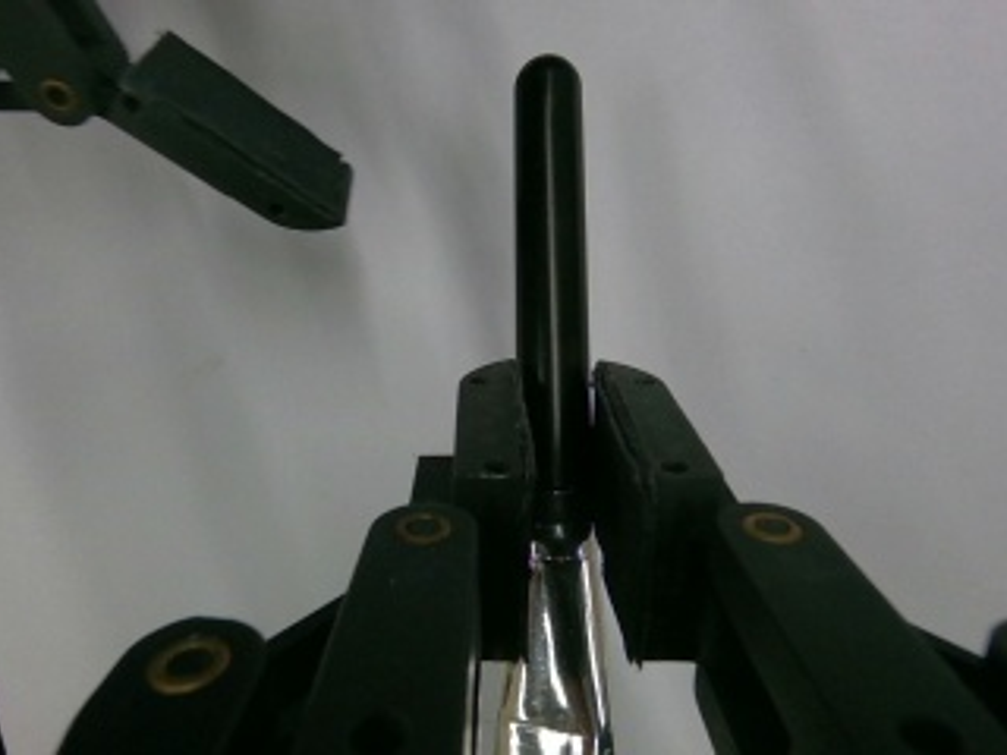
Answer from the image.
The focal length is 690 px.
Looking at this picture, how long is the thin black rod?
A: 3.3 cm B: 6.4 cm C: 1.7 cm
B

